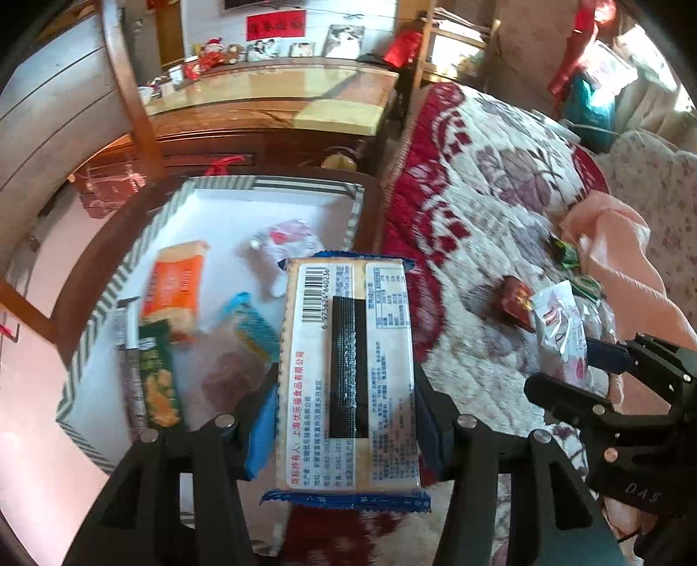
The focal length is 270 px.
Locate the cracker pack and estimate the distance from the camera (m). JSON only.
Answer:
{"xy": [348, 375], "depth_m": 0.101}

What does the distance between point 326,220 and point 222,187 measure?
0.144 metres

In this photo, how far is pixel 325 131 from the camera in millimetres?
458

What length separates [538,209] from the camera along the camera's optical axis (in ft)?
1.291

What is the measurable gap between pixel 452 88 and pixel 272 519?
0.743 metres

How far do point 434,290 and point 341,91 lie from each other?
65.0 centimetres

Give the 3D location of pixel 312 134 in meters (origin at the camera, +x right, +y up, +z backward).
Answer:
(-0.067, 0.348, -0.481)

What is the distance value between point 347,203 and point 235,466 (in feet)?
0.881

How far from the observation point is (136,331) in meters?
0.167

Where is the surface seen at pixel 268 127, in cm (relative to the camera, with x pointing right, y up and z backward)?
(-16.7, 37.5, -47.7)

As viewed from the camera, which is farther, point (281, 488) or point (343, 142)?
point (343, 142)

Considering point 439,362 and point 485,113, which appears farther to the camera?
point 485,113

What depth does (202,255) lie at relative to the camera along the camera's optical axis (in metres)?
0.233

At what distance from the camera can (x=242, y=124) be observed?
0.454 m

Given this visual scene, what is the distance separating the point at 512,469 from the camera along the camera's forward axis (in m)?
0.060

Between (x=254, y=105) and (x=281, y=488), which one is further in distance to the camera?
(x=254, y=105)

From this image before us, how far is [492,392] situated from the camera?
0.201 metres

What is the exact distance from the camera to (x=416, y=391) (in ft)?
0.318

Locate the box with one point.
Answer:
[104,304]
